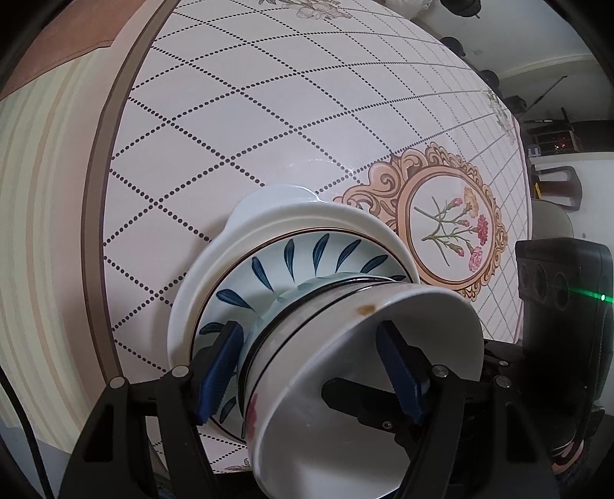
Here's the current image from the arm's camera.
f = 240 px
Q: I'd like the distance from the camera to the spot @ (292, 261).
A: Its depth is about 0.149 metres.
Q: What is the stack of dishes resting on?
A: A patterned tablecloth
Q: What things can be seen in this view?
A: Stacked dishes, a white bowl, a table covering, black gripper parts, a chair
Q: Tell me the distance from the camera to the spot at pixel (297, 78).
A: The spot at pixel (297, 78) sits about 0.169 metres away.
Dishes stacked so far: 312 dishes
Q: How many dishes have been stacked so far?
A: 312 dishes
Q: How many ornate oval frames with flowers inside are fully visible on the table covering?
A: There is one ornate frame with flowers inside.
